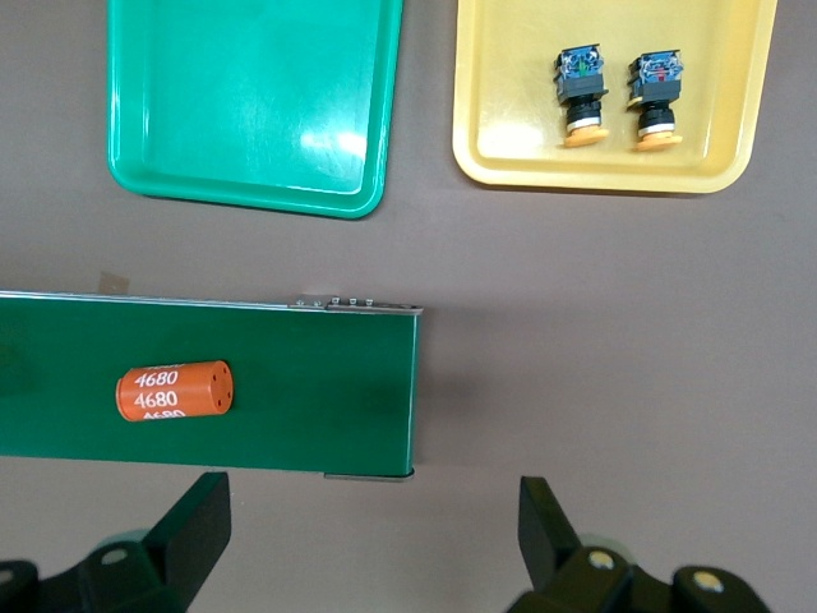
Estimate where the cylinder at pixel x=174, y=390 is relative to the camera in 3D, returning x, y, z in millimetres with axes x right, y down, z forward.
(-193, 66, 400)
